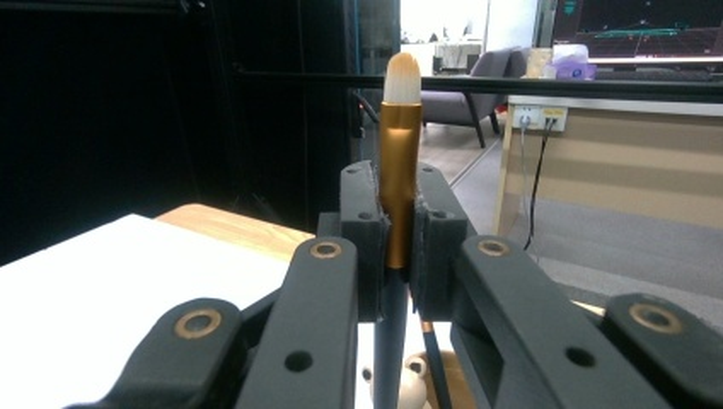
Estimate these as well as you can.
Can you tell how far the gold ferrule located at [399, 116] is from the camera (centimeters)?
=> Looks like 9.5 cm.
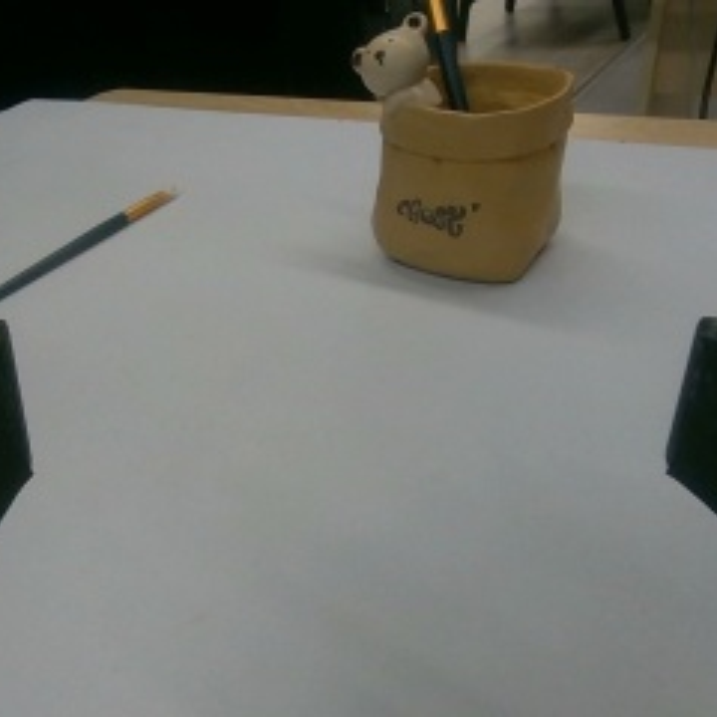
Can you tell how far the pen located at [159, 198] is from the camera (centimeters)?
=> Looks like 41.6 cm.
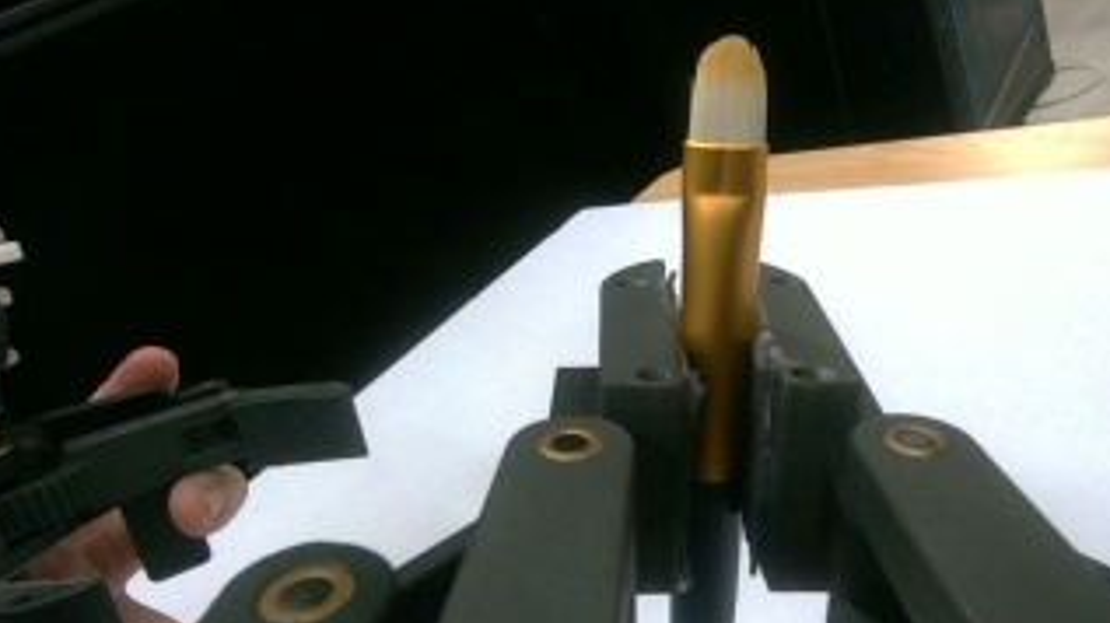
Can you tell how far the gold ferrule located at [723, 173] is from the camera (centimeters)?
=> Looks like 9.3 cm.
